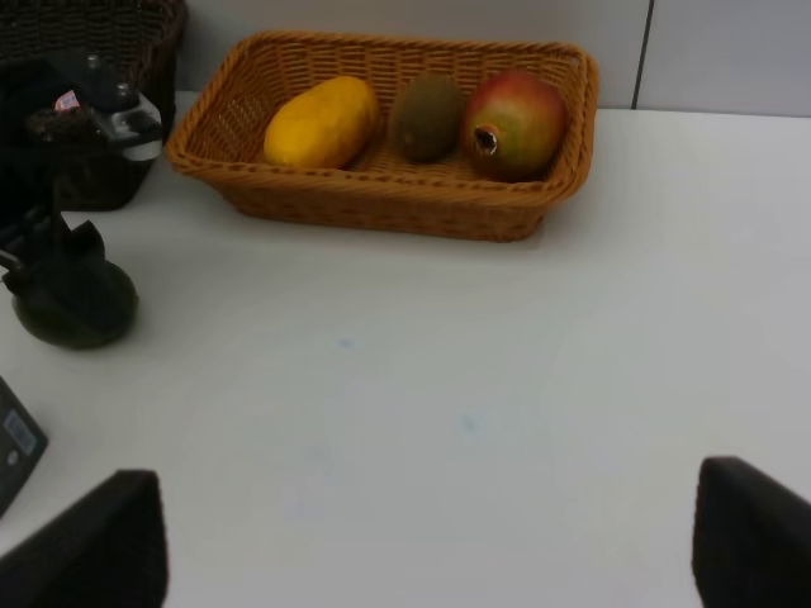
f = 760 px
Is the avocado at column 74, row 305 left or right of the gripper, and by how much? 20.4 centimetres to the left
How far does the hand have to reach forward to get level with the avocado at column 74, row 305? approximately 33.8 centimetres
